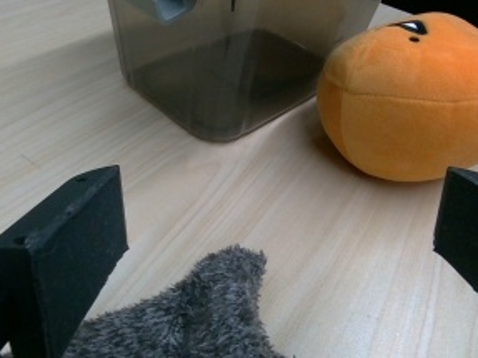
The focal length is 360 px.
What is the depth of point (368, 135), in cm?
22.0
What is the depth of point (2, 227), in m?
0.192
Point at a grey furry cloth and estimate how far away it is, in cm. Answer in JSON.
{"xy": [197, 320], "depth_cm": 14.8}
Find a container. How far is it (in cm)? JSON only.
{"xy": [232, 25], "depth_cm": 19.1}
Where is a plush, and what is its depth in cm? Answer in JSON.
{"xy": [430, 90], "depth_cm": 19.6}
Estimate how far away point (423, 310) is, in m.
0.194
